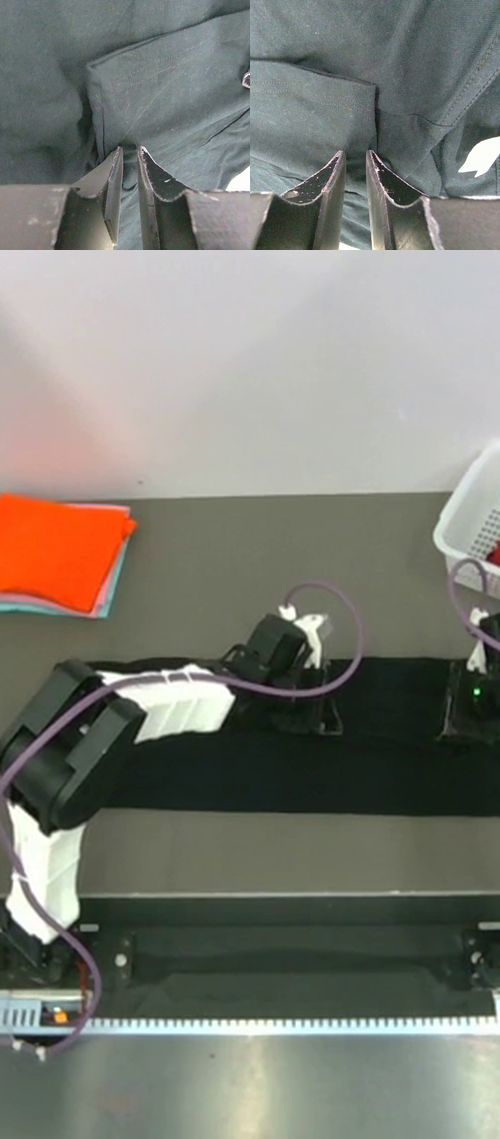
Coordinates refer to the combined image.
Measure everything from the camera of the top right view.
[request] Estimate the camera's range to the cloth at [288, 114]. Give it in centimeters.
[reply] about 14.1 cm
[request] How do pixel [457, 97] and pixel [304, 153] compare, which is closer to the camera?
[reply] pixel [457, 97]
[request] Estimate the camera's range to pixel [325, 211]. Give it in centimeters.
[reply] about 6.6 cm
